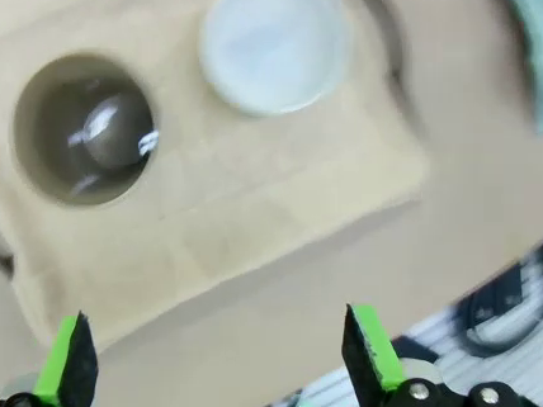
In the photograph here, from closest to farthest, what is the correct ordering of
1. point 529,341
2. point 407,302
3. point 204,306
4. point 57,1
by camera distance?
point 57,1 → point 204,306 → point 407,302 → point 529,341

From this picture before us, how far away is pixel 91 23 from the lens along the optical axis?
0.361 m

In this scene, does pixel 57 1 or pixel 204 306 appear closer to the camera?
pixel 57 1

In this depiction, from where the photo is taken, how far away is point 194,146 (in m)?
0.400

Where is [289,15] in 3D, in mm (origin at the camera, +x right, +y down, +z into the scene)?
(16, -157, 365)

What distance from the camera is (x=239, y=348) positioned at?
445mm

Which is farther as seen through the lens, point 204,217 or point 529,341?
point 529,341

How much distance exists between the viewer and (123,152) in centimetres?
38.4

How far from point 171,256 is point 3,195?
0.539 ft

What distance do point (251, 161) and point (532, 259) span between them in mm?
539

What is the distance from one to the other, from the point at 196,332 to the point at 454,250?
11.37 inches

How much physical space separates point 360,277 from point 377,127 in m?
0.151

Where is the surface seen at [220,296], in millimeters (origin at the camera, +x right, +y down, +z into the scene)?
(-49, 89, 433)

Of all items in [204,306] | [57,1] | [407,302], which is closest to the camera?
[57,1]

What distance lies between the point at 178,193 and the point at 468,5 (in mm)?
363

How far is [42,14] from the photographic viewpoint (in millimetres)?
347

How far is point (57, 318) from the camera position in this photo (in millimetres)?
382

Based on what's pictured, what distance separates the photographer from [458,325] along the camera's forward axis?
2.179ft

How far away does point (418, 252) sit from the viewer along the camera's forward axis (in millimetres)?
470

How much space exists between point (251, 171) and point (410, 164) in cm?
15.2

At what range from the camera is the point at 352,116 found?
0.421 metres

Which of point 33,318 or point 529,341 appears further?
point 529,341

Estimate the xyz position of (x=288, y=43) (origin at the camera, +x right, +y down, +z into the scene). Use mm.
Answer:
(15, -136, 376)
